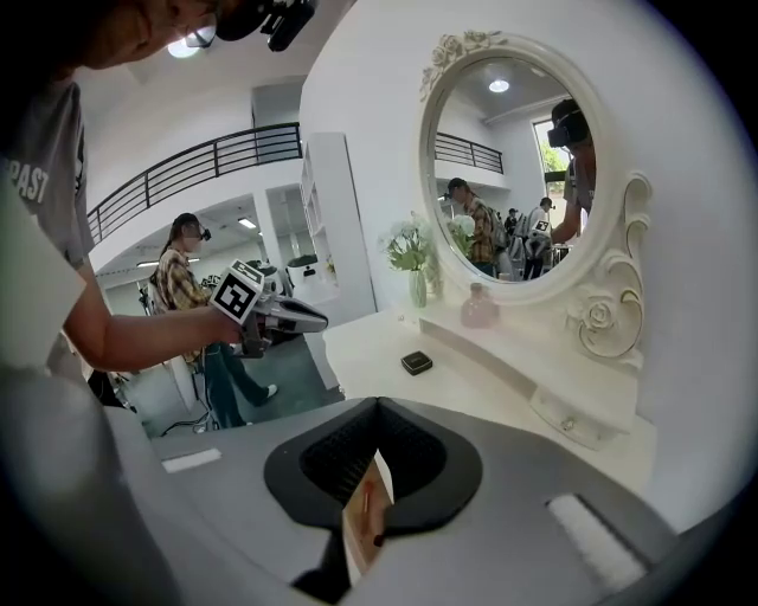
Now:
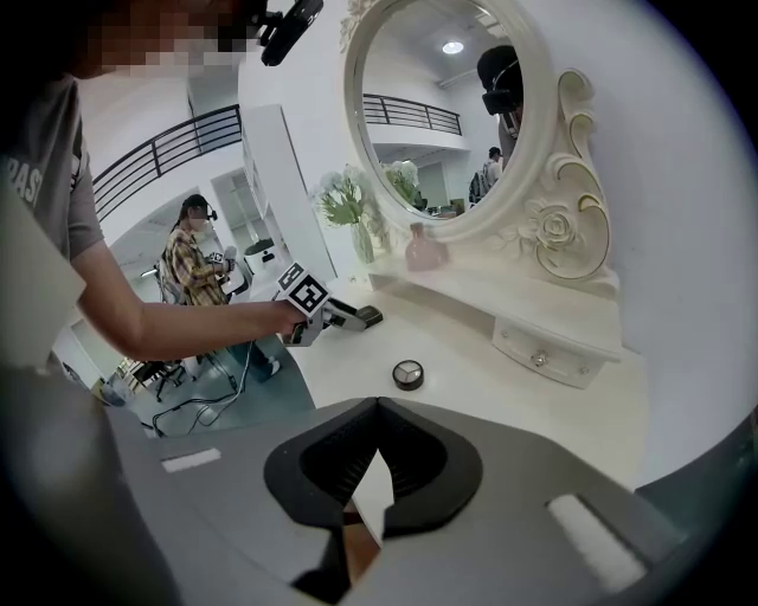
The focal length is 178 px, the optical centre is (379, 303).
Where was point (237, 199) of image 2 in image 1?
[286, 211]
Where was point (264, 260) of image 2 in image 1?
[305, 275]
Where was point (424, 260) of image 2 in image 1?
[478, 319]
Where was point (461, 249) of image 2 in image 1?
[512, 313]
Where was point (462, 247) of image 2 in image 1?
[514, 312]
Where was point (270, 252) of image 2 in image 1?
[312, 268]
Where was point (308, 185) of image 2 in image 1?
[363, 217]
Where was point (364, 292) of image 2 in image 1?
[411, 333]
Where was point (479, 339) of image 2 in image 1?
[518, 399]
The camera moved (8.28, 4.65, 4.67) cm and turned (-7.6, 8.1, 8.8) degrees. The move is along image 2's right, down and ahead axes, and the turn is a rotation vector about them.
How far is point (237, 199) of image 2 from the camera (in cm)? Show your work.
Same point in image 1: (286, 211)
Lens distortion: too large to triangulate
Depth by eye ≈ 290.4 cm
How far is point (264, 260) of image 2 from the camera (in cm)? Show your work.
Same point in image 1: (305, 275)
Lens distortion: too large to triangulate
Depth by eye ≈ 206.0 cm
